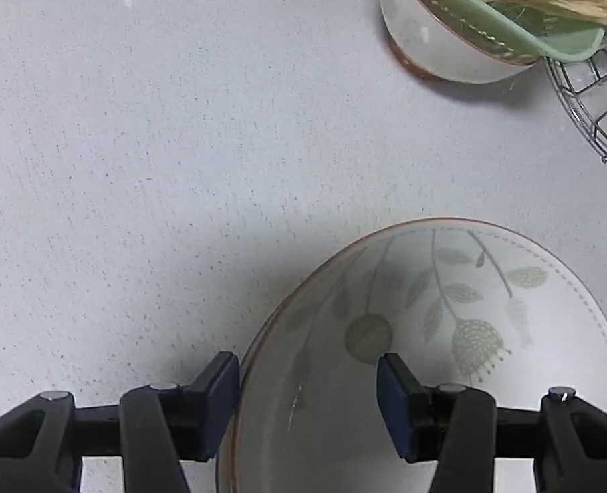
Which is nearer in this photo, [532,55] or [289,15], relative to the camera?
[532,55]

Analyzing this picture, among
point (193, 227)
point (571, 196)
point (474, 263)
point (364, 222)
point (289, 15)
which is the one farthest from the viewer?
point (571, 196)

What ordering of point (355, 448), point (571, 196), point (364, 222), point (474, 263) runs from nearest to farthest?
point (355, 448) → point (474, 263) → point (364, 222) → point (571, 196)

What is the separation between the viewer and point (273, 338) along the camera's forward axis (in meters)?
0.161

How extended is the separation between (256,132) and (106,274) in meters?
0.106

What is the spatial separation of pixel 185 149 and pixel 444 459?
0.659 ft

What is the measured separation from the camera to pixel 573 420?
87 mm

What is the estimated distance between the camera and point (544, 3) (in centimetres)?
23.3

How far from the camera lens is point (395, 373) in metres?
0.130

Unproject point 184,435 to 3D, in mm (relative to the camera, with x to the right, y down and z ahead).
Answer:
(-26, 41, 102)

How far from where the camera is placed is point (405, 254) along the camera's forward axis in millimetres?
195

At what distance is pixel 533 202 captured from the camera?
0.314 m

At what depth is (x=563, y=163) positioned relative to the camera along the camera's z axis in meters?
0.343

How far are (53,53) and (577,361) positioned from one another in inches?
11.89

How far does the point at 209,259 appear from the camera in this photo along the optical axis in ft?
0.739

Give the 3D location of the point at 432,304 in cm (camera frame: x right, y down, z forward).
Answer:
(5.3, 2.4, 20.2)

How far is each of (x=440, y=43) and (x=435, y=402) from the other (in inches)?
8.31

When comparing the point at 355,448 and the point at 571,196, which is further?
the point at 571,196

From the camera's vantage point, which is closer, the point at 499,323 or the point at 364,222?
the point at 499,323

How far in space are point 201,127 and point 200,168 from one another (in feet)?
0.076

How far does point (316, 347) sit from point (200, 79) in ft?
0.519

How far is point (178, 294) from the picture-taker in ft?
0.706

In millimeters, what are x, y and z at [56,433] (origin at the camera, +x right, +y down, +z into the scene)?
(-45, 34, 78)
